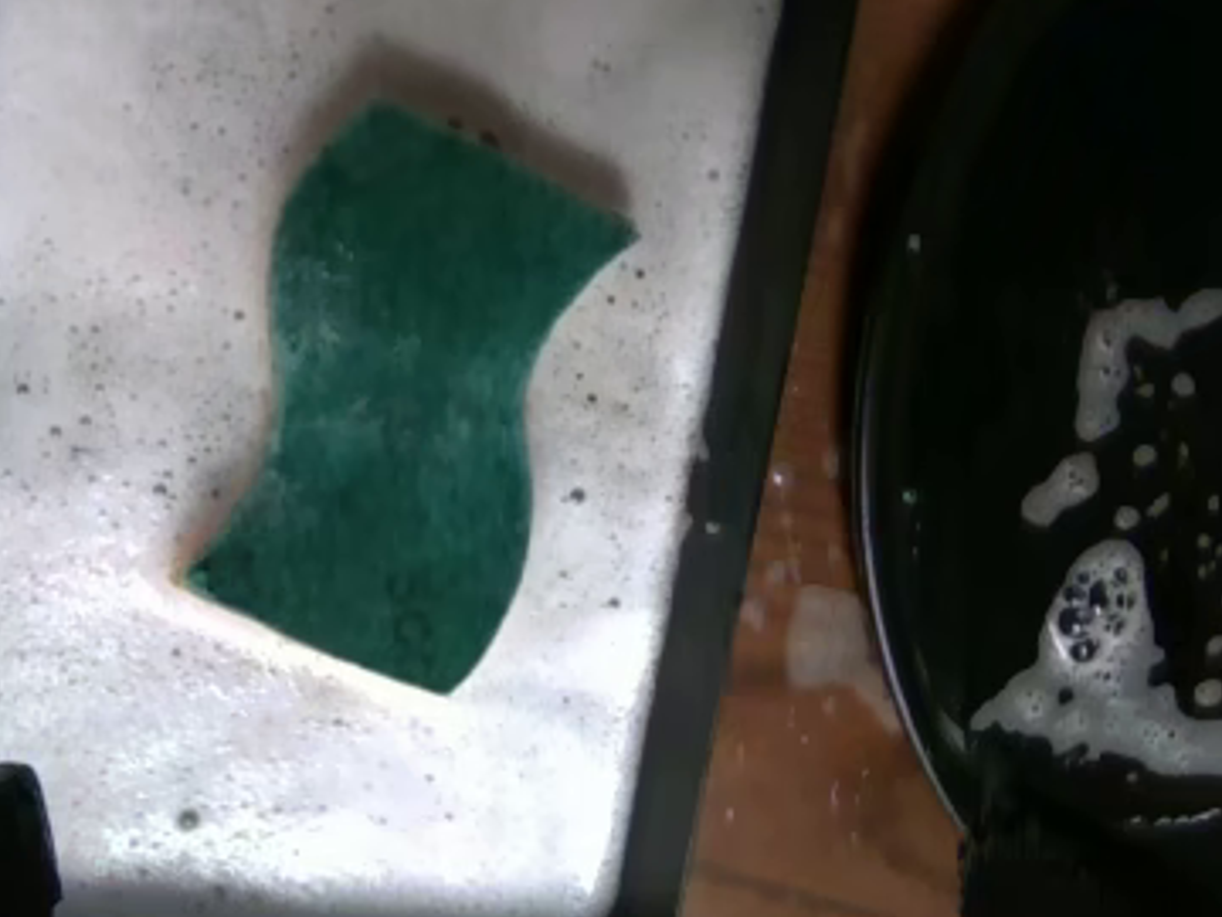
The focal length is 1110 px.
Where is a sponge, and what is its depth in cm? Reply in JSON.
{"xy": [398, 409], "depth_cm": 24.1}
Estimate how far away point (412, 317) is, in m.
0.242
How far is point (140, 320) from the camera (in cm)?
24.0
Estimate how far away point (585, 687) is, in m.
0.267
